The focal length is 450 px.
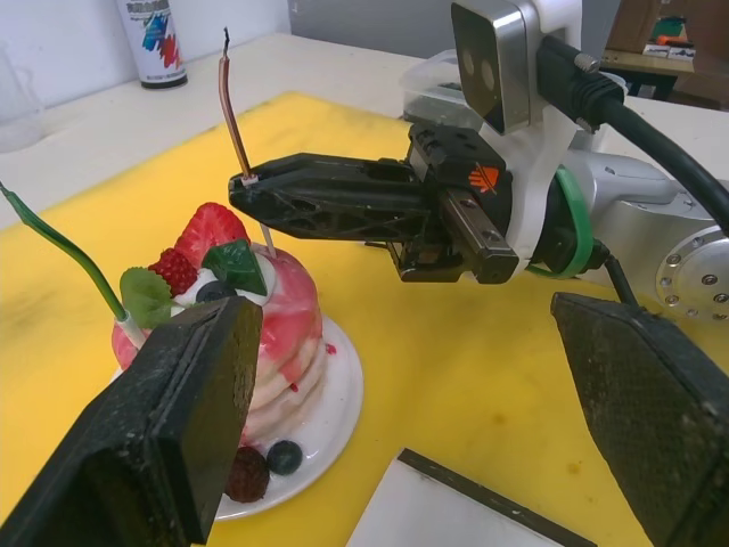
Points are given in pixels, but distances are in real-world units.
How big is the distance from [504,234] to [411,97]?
309 mm

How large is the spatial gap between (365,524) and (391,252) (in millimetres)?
115

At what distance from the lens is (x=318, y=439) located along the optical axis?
202mm

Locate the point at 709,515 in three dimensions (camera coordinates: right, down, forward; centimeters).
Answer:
(4.6, 3.2, 6.0)

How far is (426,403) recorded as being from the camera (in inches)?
8.84

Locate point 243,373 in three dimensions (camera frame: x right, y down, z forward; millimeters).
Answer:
(-24, 19, 87)

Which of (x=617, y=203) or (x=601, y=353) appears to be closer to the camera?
(x=601, y=353)

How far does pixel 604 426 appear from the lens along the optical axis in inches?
3.20

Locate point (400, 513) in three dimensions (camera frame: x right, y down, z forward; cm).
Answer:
(1.5, 9.6, 18.2)

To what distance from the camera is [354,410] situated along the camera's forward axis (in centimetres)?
21.4

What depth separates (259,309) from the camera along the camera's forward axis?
0.10 m

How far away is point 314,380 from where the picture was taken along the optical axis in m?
0.20

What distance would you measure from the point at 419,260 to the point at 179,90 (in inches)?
21.28

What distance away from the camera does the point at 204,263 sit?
176mm

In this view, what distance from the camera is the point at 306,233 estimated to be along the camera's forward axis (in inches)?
6.97

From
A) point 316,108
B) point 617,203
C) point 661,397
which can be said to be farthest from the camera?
point 316,108

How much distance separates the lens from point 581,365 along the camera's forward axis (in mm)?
89

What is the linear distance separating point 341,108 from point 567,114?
42.7 cm

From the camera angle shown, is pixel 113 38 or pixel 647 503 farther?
pixel 113 38

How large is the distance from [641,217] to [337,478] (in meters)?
0.18

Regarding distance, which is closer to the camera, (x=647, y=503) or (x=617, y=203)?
(x=647, y=503)

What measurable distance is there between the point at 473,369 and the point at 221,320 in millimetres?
183

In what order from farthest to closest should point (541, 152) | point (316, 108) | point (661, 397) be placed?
point (316, 108), point (541, 152), point (661, 397)
